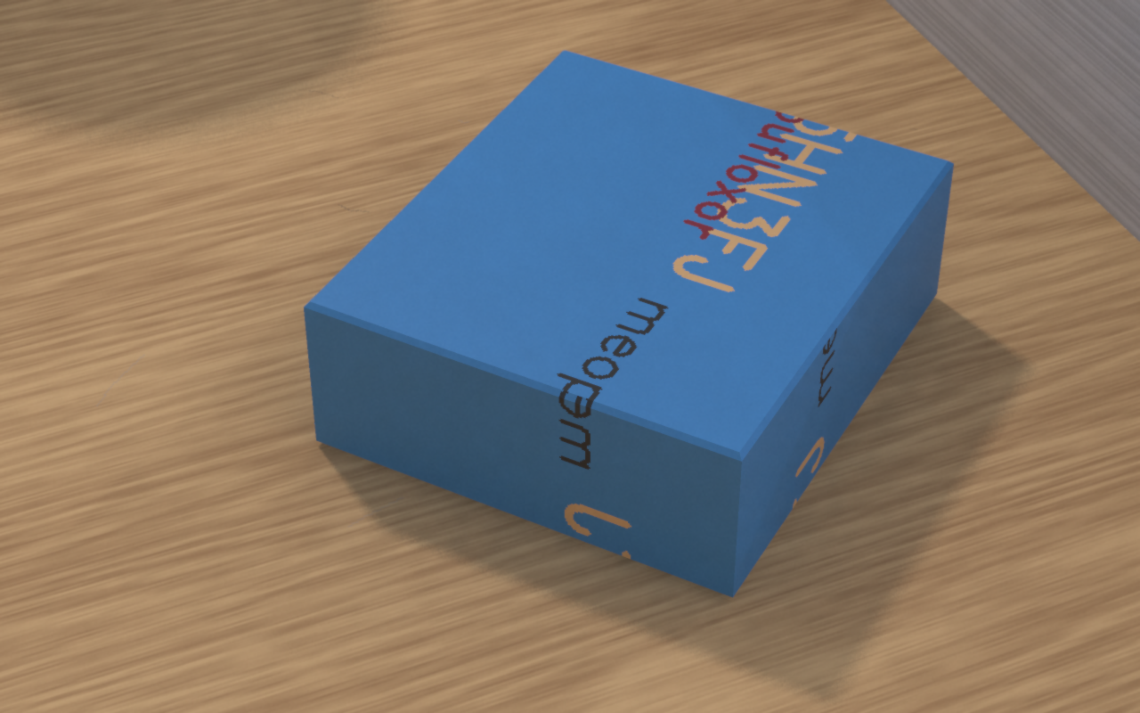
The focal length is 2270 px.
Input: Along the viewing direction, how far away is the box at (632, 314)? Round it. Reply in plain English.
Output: Its depth is about 0.34 m.
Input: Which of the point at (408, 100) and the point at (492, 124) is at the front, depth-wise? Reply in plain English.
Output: Closer: the point at (492, 124)
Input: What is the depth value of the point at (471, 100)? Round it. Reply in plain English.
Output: I'd estimate 0.44 m.
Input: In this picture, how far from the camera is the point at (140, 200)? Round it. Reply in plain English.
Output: About 0.42 m.
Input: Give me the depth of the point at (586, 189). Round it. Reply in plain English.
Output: 0.37 m from the camera.
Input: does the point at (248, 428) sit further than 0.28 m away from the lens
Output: Yes
